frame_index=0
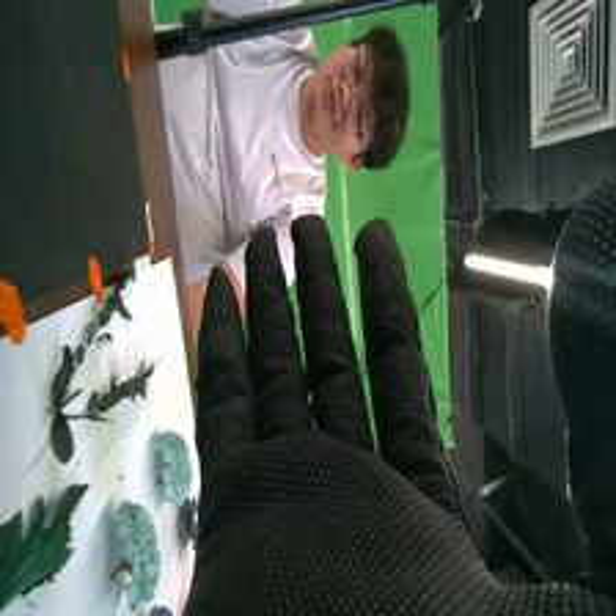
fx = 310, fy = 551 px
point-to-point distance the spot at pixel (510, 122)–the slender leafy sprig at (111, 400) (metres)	2.42
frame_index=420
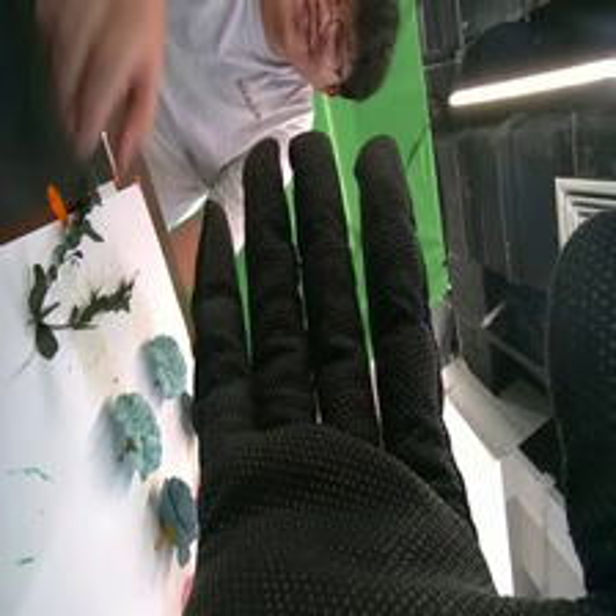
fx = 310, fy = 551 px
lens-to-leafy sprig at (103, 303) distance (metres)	0.26
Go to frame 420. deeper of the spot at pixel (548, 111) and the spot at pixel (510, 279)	spot at pixel (510, 279)
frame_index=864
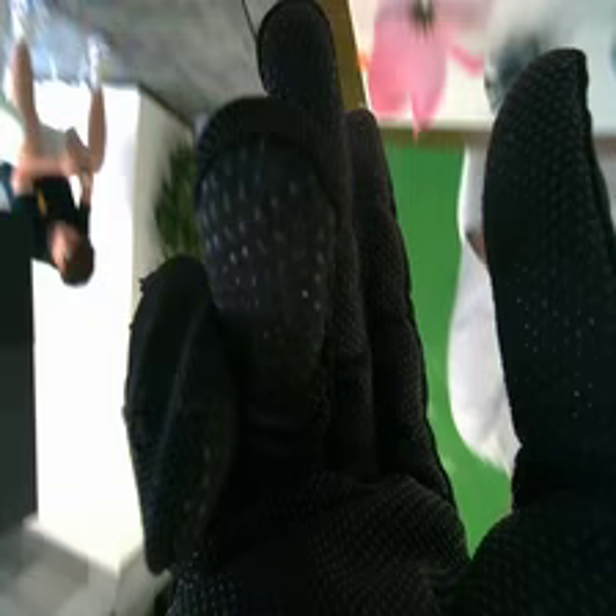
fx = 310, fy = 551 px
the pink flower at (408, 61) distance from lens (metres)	0.21
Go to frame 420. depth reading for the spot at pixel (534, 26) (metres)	1.76
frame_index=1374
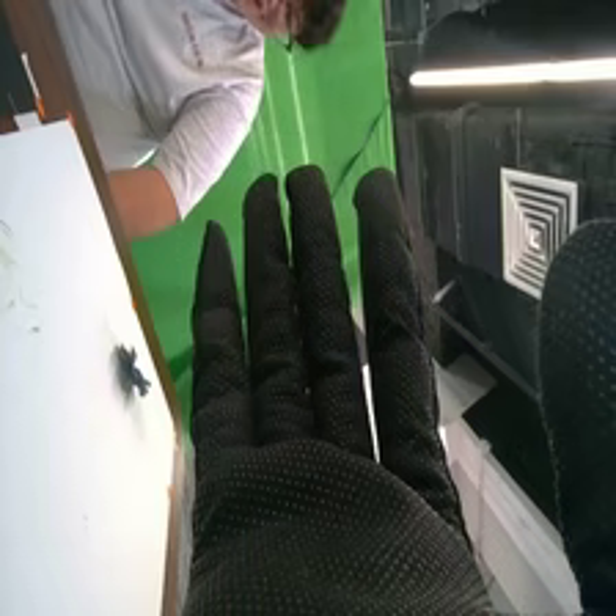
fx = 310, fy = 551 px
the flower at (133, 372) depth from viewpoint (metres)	0.35
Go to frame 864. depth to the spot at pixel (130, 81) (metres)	2.46
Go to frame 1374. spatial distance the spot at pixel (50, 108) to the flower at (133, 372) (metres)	0.18
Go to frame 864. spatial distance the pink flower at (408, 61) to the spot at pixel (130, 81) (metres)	2.86
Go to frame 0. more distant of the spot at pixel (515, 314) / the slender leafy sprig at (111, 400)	spot at pixel (515, 314)
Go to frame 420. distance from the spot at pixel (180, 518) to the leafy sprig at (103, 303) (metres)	0.12
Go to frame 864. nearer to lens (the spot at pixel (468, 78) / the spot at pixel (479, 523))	spot at pixel (468, 78)
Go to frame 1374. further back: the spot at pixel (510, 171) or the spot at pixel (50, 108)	spot at pixel (510, 171)
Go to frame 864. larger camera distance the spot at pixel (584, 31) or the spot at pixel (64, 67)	spot at pixel (64, 67)
